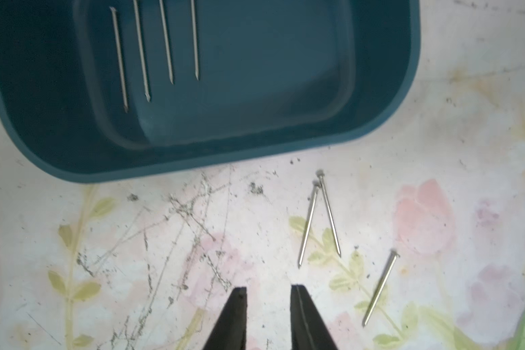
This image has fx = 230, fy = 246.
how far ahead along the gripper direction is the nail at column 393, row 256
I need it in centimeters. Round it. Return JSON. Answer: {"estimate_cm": 9}
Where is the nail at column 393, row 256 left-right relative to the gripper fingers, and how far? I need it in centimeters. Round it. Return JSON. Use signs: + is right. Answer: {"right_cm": 11}
